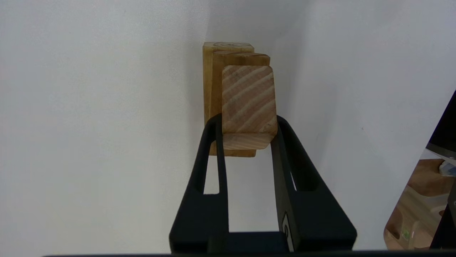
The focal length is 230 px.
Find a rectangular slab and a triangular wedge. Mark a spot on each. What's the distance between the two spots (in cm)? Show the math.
Rectangular slab: at (217, 82), depth: about 11.9 cm
Triangular wedge: at (248, 103), depth: about 10.7 cm
Difference across the image: about 2.0 cm
Depth difference = 11.9 - 10.7 = 1.2 cm
Straight-line distance = sqrt(difference across the image^2 + depth difference^2) = sqrt(2.0^2 + 1.2^2) = 2.3 cm
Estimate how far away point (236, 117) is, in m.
0.10
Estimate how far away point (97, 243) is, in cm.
22.8
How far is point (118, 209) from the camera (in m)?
0.21
